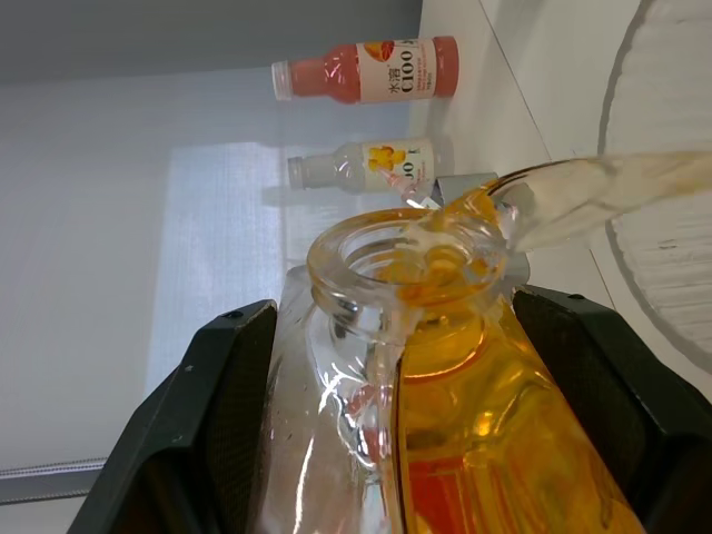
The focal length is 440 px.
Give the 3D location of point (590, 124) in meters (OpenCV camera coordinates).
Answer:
(0.127, -0.077, 0.233)

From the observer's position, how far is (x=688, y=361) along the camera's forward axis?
0.180 meters

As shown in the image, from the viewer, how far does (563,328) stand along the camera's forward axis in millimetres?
80

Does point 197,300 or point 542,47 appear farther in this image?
point 197,300

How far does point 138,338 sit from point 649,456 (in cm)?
78.5

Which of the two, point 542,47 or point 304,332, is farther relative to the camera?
point 542,47

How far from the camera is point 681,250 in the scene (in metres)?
0.177

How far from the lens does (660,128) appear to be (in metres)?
0.180

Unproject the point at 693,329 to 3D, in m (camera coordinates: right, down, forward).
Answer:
(0.138, 0.025, 0.176)

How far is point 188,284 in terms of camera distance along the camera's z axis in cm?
76.6

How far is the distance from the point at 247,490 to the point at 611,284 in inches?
8.66

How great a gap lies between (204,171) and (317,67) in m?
0.416

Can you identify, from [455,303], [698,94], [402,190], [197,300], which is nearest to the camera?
[455,303]

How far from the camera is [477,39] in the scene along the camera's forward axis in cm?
39.2

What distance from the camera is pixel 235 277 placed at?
0.776 m

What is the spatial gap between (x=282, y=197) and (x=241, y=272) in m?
0.156

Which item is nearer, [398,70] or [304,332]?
[304,332]

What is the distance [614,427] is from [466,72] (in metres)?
0.427

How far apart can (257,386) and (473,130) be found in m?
0.397

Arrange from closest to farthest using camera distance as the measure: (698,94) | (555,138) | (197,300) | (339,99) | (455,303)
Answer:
(455,303) → (698,94) → (555,138) → (339,99) → (197,300)

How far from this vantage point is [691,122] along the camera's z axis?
165 millimetres

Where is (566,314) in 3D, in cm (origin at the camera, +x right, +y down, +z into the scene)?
(3.9, 0.8, 7.9)

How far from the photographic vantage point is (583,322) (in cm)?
7.5
